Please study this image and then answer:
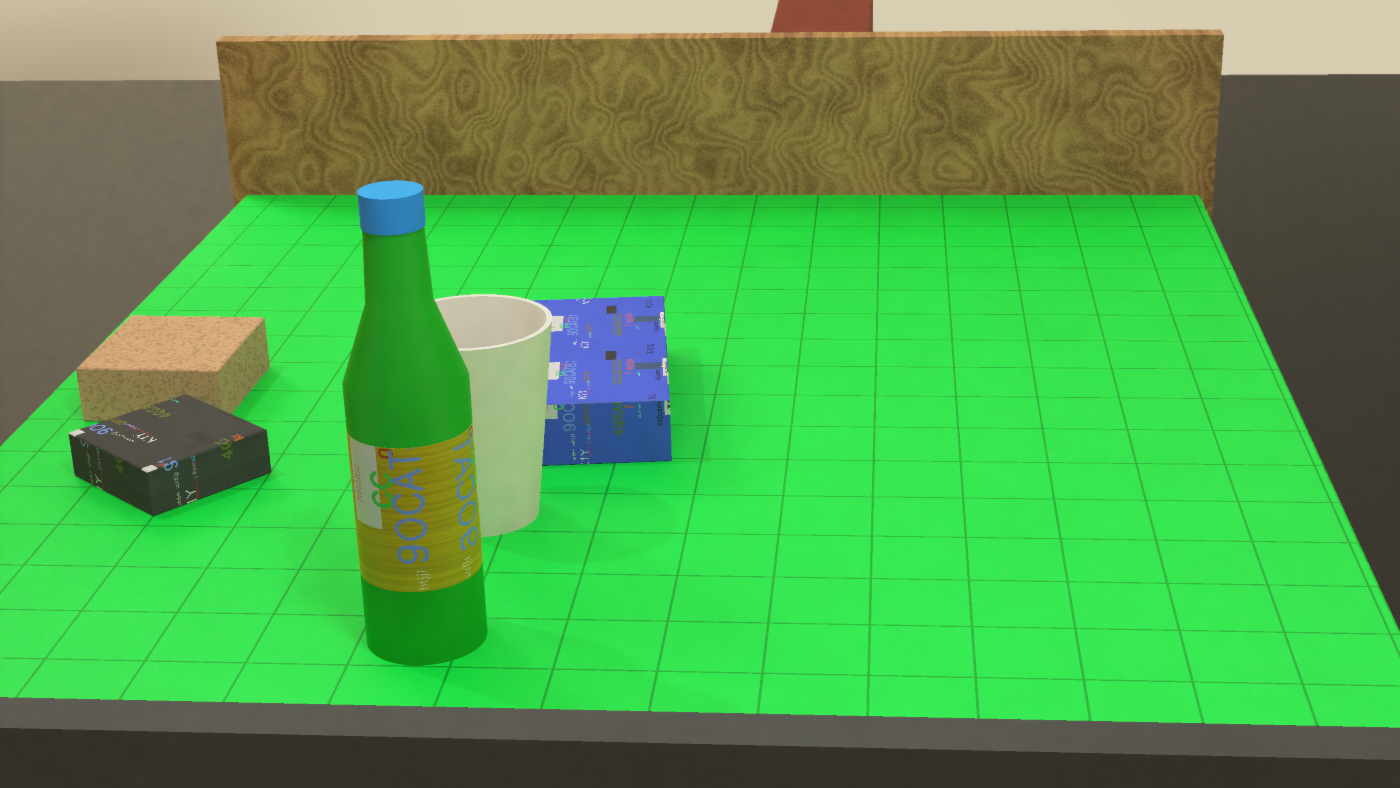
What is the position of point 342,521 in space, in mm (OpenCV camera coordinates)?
(-200, 71, 1183)

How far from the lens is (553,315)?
137.2cm

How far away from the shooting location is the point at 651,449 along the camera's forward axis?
49.00 inches

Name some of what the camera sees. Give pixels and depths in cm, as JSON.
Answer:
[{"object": "bottle", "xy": [411, 448], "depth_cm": 98.6}]

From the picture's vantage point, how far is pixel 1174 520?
1.157 m

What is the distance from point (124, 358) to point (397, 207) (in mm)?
438

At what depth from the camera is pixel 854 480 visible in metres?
1.217

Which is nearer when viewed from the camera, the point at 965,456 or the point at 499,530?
the point at 499,530

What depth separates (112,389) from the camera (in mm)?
1318

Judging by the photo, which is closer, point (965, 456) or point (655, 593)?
point (655, 593)

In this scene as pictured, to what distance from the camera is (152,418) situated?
1.256 meters

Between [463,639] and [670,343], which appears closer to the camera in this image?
[463,639]

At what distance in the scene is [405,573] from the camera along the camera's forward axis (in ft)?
3.313

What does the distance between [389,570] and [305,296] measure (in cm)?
56.9

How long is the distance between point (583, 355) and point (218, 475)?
23.3 cm

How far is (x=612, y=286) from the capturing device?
1544 mm

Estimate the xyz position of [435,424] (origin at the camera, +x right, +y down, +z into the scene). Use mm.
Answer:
(-123, 14, 986)
